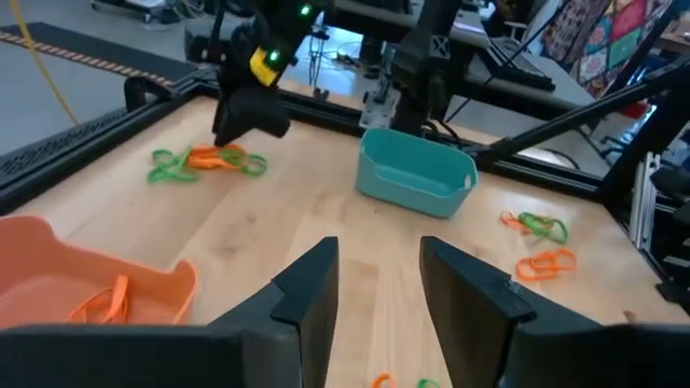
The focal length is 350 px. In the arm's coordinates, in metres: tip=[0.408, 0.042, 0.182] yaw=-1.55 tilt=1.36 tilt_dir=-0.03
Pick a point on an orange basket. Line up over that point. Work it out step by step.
Orange basket: pixel (54, 274)
Where the gripper would land: below the image
Gap right in the image ≈ -0.209 m
Gap up in the image ≈ 0.112 m
Image right, in the arm's axes = (cos(yaw), sin(yaw)) = (cos(-1.55), sin(-1.55)) = (0.021, -1.000)
Image up, in the arm's axes = (-sin(yaw), cos(yaw)) = (1.000, 0.021)
Move = gap right × image right + gap up × image up = -0.209 × (0.021, -1.000) + 0.112 × (1.000, 0.021) = (0.108, 0.211) m
Goal = tip + move = (0.408, 0.042) + (0.108, 0.211) = (0.516, 0.253) m
Distance to move = √(0.108² + 0.211²) = 0.237 m
Already lined up (within 0.02 m)? 0.237 ≥ 0.02, so no
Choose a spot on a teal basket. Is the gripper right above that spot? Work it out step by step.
Teal basket: pixel (415, 172)
Where the gripper would land: below the image
Gap right in the image ≈ 0.123 m
Gap up in the image ≈ 0.372 m
Image right, in the arm's axes = (cos(yaw), sin(yaw)) = (cos(-1.55), sin(-1.55)) = (0.021, -1.000)
Image up, in the arm's axes = (-sin(yaw), cos(yaw)) = (1.000, 0.021)
Move = gap right × image right + gap up × image up = 0.123 × (0.021, -1.000) + 0.372 × (1.000, 0.021) = (0.375, -0.115) m
Goal = tip + move = (0.408, 0.042) + (0.375, -0.115) = (0.783, -0.073) m
Distance to move = √(0.375² + (-0.115)²) = 0.392 m
Lined up (within 0.02 m)? 0.392 ≥ 0.02, so no
